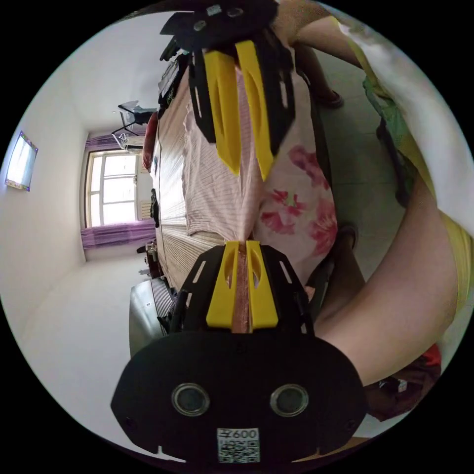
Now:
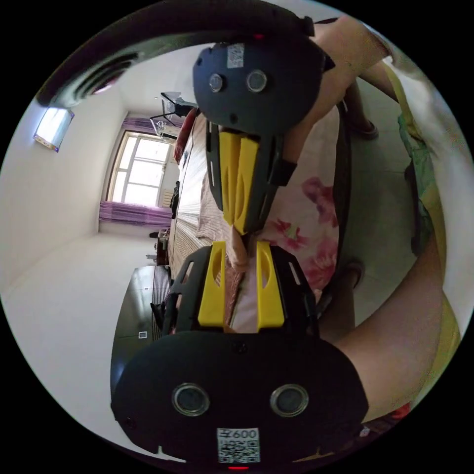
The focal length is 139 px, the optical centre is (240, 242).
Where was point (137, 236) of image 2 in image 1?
[124, 256]
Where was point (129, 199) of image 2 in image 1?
[108, 220]
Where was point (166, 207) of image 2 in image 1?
[147, 219]
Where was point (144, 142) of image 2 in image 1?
[111, 159]
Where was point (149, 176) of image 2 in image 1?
[123, 192]
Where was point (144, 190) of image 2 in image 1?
[121, 207]
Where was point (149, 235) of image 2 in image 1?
[137, 251]
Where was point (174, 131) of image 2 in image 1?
[138, 140]
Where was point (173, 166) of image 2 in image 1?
[144, 176]
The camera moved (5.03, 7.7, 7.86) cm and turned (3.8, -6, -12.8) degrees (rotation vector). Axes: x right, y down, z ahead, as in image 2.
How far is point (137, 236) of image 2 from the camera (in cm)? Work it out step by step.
Same point in image 1: (124, 256)
Lens distortion: too large to triangulate
Estimated depth ≈ 425.9 cm
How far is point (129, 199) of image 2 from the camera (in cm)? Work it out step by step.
Same point in image 1: (108, 220)
Lens distortion: too large to triangulate
Estimated depth ≈ 394.5 cm
